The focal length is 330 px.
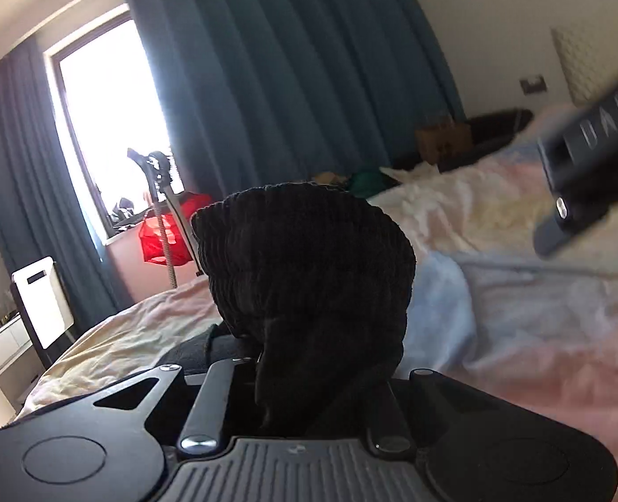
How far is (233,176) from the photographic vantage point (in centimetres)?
178.3

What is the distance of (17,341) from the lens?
3.647 feet

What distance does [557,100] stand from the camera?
1177mm

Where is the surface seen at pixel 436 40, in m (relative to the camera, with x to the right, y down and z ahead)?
(0.869, -1.434, 1.807)

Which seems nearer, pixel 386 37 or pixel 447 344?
pixel 447 344

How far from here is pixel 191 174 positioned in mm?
1733

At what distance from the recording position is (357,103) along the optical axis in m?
1.804

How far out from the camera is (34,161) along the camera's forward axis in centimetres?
150.8

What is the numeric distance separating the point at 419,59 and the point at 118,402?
91.14 inches

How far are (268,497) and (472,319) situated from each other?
272 millimetres

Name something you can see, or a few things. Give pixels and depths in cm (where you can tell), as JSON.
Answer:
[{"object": "red bag", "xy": [151, 245], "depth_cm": 142.7}, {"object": "black trousers", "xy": [306, 279]}]

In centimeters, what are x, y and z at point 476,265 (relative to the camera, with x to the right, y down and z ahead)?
(20.3, 1.6, 37.0)

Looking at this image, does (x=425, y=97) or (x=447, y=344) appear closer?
(x=447, y=344)

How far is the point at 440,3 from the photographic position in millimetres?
1544

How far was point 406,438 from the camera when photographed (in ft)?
0.201

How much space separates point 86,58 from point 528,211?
2597mm

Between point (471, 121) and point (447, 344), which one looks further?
point (471, 121)

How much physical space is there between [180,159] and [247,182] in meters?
0.403
